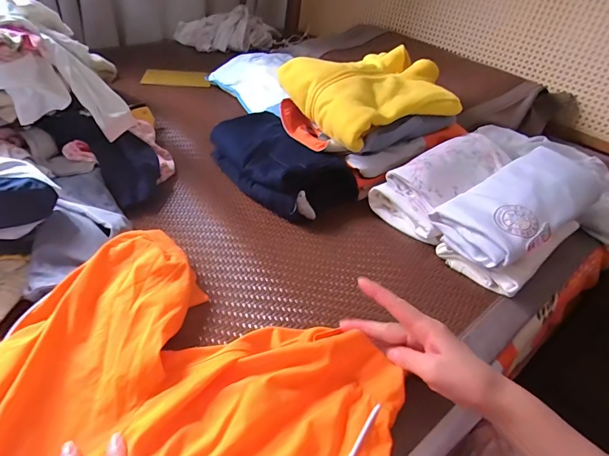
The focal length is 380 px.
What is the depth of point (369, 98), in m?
0.651
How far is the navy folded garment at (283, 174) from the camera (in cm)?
67.5
